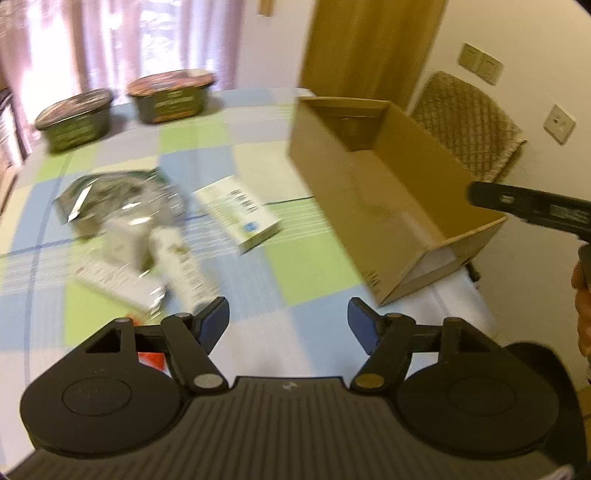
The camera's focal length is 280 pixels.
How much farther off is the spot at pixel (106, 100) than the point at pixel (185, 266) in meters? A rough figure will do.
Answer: approximately 0.13m
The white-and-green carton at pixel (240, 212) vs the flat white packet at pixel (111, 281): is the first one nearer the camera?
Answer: nope
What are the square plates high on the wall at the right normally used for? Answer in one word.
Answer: Switching
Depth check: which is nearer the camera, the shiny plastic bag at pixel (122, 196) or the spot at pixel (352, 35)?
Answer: the shiny plastic bag at pixel (122, 196)
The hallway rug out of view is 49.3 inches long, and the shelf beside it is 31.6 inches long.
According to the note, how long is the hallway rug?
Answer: The hallway rug is 49.3 inches long.
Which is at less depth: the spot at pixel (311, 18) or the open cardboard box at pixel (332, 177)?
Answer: the open cardboard box at pixel (332, 177)
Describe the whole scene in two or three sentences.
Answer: A table with a blue, green and white checked cloth holds an open brown box, two dark oval tubs and a group of small packaged items. A black gripper fills the bottom of the view, and another black device with part of a hand shows at the right edge. Behind the table are a sheer curtain, a wooden door and a chair with a tan cover.
